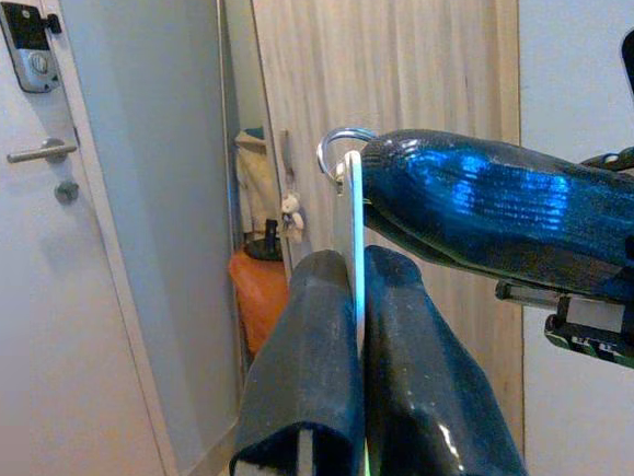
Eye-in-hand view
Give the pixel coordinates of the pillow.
no pillow in view
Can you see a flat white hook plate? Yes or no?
yes
